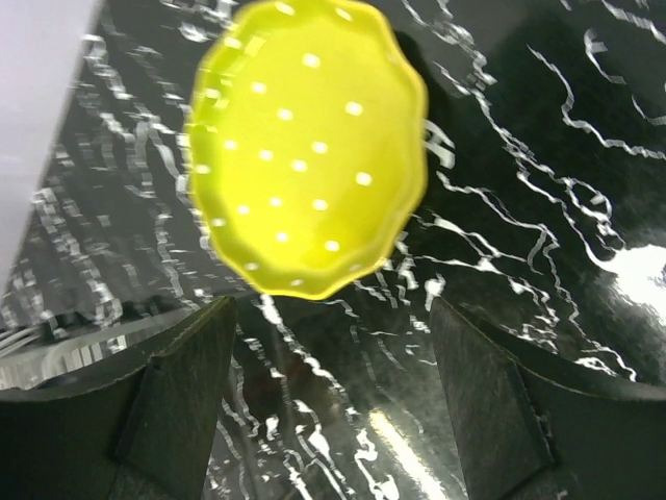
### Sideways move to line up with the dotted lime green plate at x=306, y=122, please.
1.8 cm to the left.

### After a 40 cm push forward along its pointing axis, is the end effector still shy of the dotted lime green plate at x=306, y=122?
No.

